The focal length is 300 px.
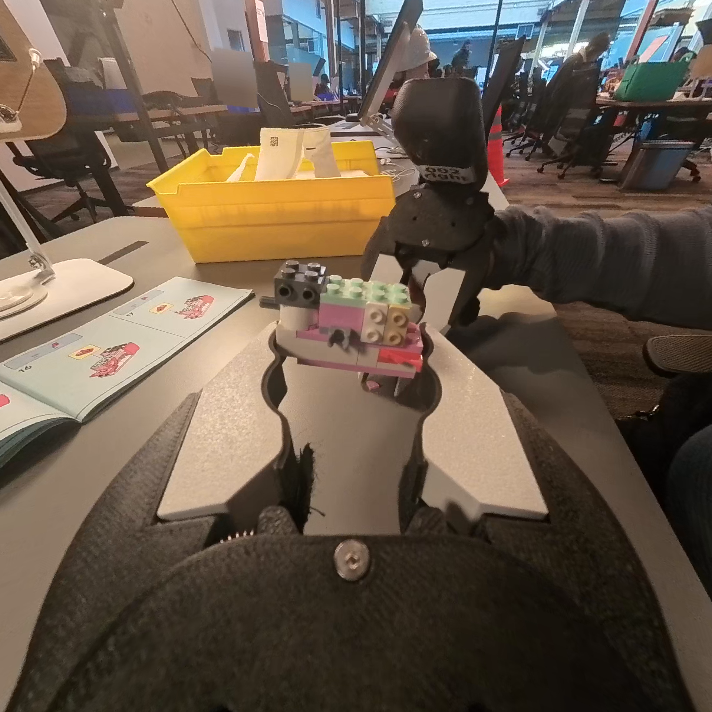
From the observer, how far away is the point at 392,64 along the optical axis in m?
0.86

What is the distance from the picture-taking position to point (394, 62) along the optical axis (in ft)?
2.77

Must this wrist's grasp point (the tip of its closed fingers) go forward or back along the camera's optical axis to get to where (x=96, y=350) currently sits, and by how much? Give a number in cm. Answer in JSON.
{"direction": "forward", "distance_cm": 12.0}

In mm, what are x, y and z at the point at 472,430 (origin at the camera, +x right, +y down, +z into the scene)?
(31, 20, 79)

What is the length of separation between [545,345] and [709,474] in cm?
13.3

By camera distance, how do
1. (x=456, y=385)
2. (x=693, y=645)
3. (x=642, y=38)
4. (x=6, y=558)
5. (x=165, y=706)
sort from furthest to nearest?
(x=642, y=38), (x=6, y=558), (x=693, y=645), (x=456, y=385), (x=165, y=706)

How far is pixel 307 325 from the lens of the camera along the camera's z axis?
0.11m

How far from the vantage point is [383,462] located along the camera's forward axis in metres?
0.18

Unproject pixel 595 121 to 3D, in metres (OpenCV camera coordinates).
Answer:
(2.859, -2.797, 3.562)

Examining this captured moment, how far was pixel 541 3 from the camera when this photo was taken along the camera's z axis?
4.68 metres

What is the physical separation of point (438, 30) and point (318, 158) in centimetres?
672.6

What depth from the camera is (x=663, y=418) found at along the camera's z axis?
30.5 cm

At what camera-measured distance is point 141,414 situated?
0.22 metres

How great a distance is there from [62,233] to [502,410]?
3195mm

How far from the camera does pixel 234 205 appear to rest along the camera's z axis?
0.36 m

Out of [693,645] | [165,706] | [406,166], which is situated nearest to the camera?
[165,706]

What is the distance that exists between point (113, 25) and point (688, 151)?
4.42 meters

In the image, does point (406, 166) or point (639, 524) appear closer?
point (639, 524)

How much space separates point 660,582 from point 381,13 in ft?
23.98

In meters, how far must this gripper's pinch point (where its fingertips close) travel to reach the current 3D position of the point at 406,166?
0.89

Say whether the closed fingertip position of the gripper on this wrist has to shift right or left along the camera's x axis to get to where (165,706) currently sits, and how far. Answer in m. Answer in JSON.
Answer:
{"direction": "left", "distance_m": 0.024}

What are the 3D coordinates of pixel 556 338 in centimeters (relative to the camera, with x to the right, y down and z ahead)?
(18.5, -1.7, 27.6)

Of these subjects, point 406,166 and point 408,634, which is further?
point 406,166

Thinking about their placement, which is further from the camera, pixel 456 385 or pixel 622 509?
pixel 622 509

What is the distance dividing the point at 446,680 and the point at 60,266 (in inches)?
22.97

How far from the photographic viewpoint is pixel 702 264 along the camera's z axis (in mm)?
248

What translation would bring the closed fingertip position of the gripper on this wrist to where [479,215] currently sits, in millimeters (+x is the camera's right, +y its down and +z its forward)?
(88, -85, 62)
